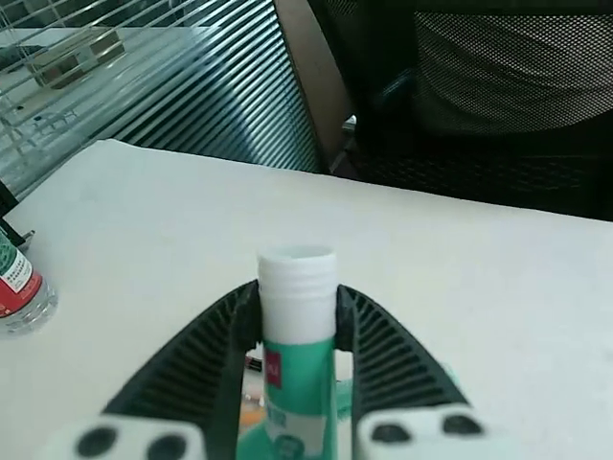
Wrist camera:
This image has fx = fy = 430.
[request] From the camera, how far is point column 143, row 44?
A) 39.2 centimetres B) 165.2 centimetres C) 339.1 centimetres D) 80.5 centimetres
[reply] D) 80.5 centimetres
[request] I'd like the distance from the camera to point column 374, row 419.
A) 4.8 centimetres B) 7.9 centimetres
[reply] B) 7.9 centimetres
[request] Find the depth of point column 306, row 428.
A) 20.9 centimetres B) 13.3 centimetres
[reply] B) 13.3 centimetres
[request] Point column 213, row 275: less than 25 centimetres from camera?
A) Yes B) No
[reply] B) No
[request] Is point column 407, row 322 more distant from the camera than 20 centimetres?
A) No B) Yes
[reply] B) Yes
